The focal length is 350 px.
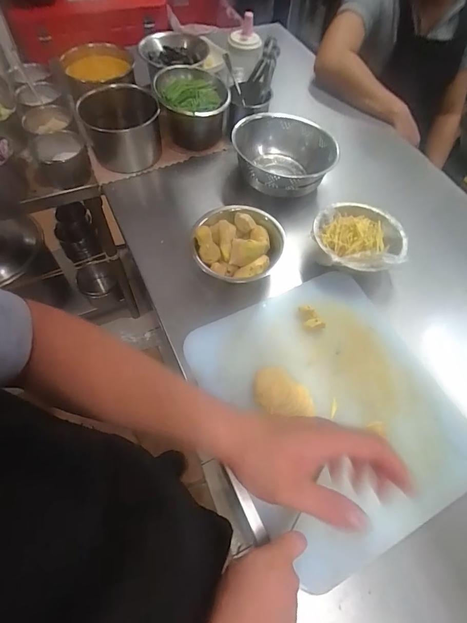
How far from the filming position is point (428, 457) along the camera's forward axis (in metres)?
0.490

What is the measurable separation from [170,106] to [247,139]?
7.16 inches

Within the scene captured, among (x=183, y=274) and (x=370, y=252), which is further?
(x=183, y=274)

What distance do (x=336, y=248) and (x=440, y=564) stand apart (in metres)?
0.522

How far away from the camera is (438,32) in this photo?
1026 millimetres

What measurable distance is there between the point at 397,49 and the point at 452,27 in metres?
0.155

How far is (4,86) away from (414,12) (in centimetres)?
118.5

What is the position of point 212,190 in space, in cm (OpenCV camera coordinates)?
(-4.9, -27.5, 78.7)

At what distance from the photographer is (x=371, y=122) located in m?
0.980

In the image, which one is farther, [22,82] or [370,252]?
[22,82]

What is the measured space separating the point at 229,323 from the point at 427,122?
3.856 feet

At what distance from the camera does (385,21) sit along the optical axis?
3.305 ft

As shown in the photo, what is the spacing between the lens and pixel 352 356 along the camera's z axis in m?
0.569

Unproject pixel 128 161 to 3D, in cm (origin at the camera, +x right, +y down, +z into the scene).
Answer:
(-23.2, -33.1, 76.4)

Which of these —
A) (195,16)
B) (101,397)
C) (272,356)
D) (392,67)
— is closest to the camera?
(101,397)

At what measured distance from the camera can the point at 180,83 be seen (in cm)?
78.2

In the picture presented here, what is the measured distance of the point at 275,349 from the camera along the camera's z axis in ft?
1.923

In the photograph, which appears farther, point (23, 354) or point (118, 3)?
point (118, 3)

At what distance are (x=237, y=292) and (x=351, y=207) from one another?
11.15 inches

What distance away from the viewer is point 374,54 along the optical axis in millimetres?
1056

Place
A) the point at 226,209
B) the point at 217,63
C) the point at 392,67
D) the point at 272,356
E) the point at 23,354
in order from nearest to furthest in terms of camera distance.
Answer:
the point at 23,354 < the point at 272,356 < the point at 226,209 < the point at 217,63 < the point at 392,67

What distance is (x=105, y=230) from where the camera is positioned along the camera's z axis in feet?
4.261

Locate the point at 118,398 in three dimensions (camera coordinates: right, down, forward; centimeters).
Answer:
(-11.1, 8.4, 33.3)
